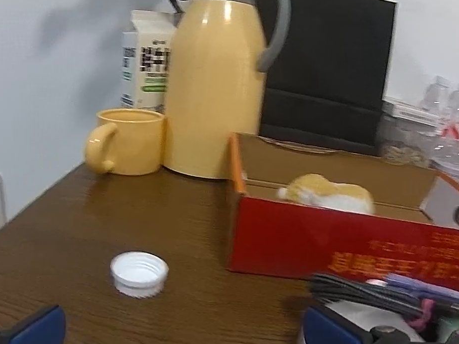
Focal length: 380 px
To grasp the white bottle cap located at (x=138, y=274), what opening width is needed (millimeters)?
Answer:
roughly 41 millimeters
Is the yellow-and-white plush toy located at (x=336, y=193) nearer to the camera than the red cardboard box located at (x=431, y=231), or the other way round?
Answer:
It's the red cardboard box.
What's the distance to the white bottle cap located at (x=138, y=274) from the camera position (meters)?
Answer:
About 0.274 meters.
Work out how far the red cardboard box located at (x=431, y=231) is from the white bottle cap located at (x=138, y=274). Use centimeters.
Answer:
Best guess: 24.9 centimeters.
